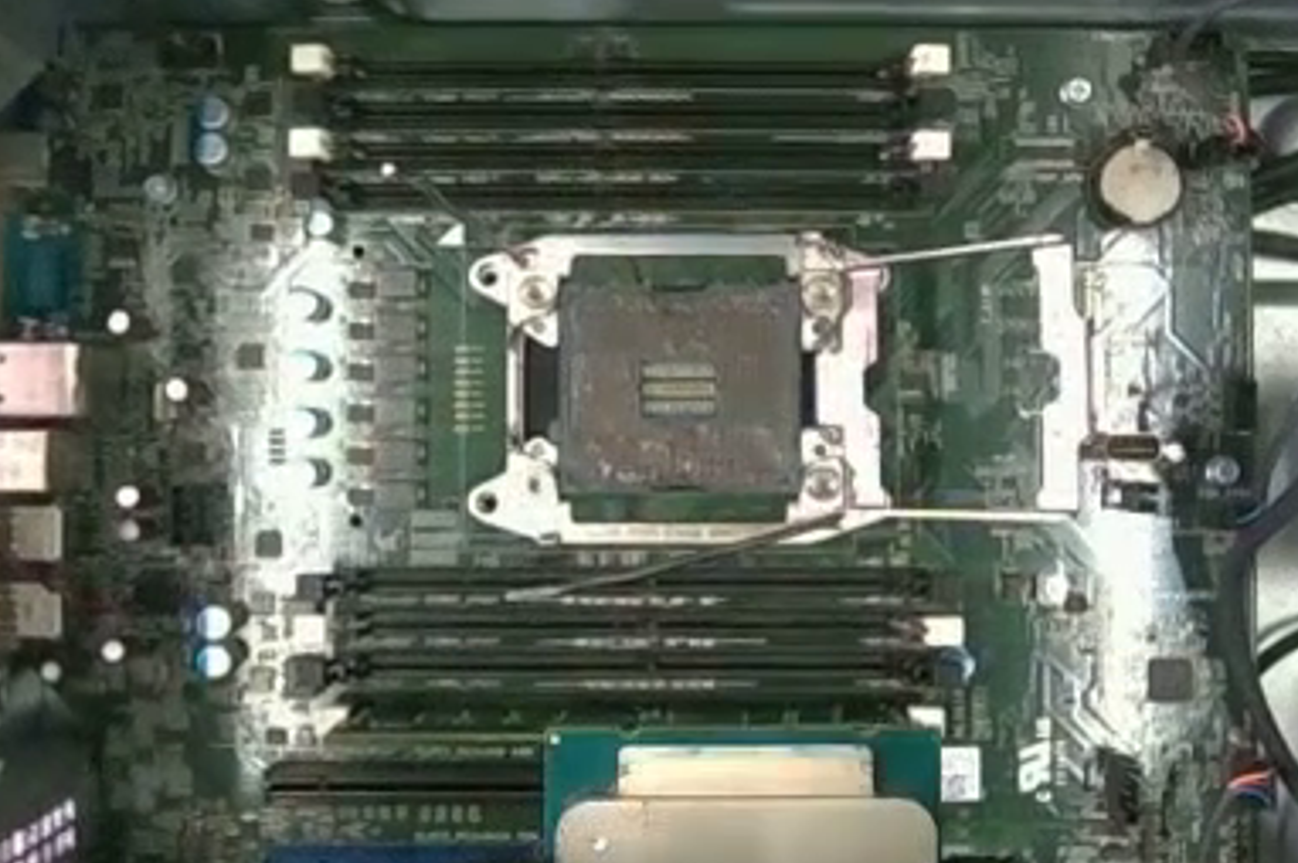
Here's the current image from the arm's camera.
Side to side, the width of the CPU socket is about 87 millimetres.
In camera coordinates, the CPU socket has a depth of 331 millimetres.
From the motherboard at (x=470, y=392) to the CPU socket at (x=688, y=409) it is 54 millimetres.
